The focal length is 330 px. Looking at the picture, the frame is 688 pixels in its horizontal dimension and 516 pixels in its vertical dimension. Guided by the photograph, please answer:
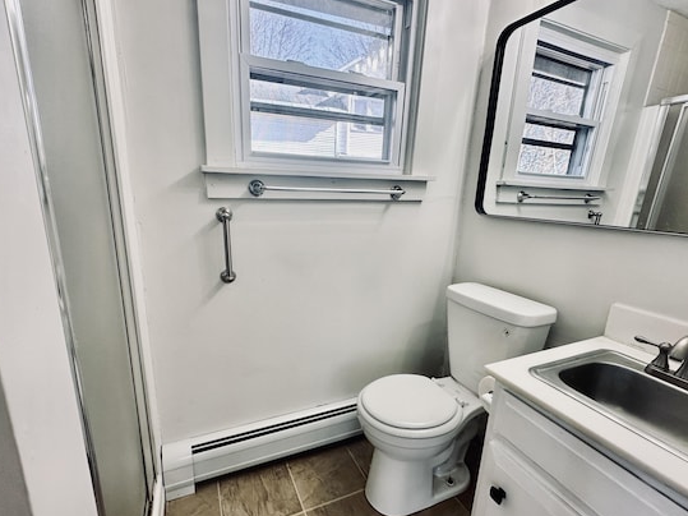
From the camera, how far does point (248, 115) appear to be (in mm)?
1182

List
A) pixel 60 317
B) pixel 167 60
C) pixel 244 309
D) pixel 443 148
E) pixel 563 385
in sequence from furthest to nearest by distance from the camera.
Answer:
1. pixel 443 148
2. pixel 244 309
3. pixel 167 60
4. pixel 563 385
5. pixel 60 317

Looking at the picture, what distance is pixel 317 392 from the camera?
1.51 metres

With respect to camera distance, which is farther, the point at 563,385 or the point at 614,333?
the point at 614,333

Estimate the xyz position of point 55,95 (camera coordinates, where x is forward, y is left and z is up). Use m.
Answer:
(0.53, 0.47, 0.26)

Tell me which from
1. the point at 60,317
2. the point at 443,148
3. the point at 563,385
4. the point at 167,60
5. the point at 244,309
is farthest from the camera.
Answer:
the point at 443,148

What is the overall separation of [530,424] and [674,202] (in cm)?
75

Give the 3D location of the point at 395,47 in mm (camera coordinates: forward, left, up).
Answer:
(1423, -203, 855)

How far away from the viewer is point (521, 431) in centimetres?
83

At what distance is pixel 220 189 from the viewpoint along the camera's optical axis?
1153 millimetres

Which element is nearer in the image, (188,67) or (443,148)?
(188,67)

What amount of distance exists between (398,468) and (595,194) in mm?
1194

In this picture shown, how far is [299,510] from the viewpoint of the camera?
1234 mm

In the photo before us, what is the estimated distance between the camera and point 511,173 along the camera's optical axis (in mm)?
1437

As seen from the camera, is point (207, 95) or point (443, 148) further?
point (443, 148)

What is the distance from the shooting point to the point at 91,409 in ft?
1.69

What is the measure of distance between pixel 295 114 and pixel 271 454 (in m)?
1.42

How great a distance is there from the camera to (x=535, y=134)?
137 cm

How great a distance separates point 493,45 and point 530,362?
51.0 inches

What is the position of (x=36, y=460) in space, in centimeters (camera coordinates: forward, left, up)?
(30, 30, -20)

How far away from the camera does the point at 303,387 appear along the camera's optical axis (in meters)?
1.47

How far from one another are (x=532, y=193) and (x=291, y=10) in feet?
3.75

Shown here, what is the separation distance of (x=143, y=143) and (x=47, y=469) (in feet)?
3.27
